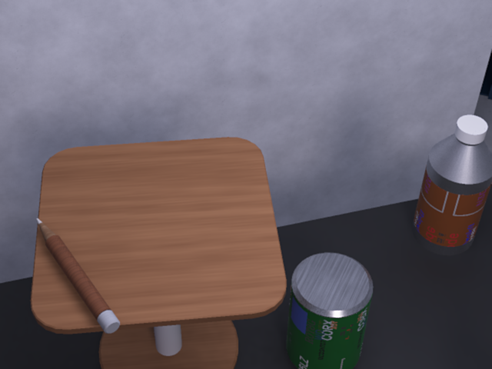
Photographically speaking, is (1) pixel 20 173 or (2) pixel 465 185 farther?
(1) pixel 20 173

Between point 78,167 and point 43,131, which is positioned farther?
point 43,131

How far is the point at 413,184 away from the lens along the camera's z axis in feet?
4.824

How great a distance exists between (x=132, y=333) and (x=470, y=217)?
1.223ft

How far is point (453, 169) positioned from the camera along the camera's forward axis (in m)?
0.826

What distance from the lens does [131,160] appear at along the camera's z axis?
73.3cm

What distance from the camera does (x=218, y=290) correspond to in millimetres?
631

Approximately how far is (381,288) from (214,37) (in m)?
0.446

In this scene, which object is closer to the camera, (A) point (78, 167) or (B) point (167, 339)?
(A) point (78, 167)

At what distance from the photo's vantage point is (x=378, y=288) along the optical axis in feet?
2.862

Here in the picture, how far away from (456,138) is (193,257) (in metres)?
0.325

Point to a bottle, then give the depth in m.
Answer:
(454,189), 0.835 m

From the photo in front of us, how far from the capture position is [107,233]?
672 mm

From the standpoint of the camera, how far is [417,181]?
4.817 feet

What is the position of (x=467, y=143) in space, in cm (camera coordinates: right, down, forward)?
(22.0, -4.1, 81.4)

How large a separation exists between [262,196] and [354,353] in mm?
189

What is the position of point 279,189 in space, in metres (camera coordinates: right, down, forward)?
(0.057, 0.008, 1.382)

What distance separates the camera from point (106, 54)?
3.603 feet
